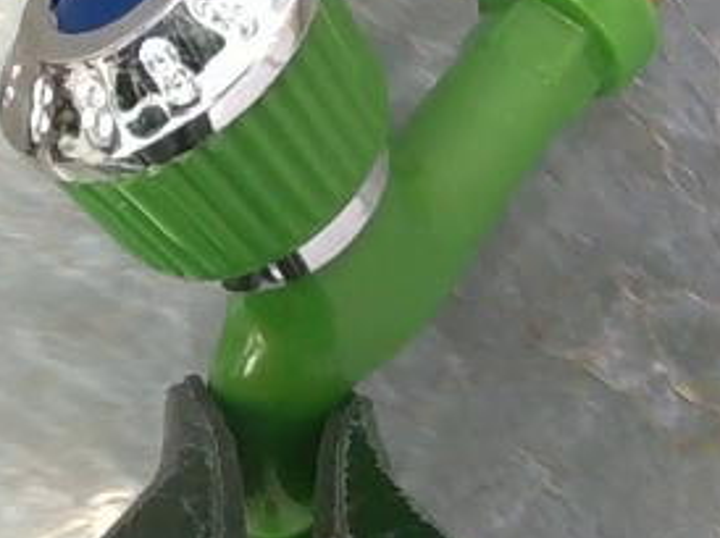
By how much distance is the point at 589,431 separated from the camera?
0.204 metres

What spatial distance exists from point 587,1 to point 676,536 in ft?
0.378

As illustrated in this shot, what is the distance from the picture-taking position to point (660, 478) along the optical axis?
20.7 cm

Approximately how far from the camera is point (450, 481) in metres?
0.202

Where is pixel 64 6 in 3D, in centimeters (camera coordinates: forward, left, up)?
(10.3, 3.0, 2.7)

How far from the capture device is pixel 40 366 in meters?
0.189

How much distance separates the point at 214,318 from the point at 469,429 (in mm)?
54

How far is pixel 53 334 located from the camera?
189 millimetres

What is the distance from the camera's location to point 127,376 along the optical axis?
19.2cm

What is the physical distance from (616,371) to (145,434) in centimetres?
9.2

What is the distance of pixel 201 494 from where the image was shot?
4.06 inches

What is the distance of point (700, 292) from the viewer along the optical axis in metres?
0.203

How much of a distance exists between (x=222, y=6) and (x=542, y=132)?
0.065 m

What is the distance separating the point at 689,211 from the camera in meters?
0.201

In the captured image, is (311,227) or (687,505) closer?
(311,227)

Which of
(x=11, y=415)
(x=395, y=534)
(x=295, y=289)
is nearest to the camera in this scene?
(x=395, y=534)

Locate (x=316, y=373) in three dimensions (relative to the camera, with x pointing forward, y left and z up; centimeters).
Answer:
(13.3, 0.6, -1.4)

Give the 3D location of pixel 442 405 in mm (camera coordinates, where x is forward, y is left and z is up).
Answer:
(200, -16, -26)

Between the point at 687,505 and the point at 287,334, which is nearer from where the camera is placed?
the point at 287,334

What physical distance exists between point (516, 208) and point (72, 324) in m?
0.086

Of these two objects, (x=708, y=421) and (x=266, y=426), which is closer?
(x=266, y=426)

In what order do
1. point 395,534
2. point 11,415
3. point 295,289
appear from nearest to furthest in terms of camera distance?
point 395,534 → point 295,289 → point 11,415

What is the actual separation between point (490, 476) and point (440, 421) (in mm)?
15
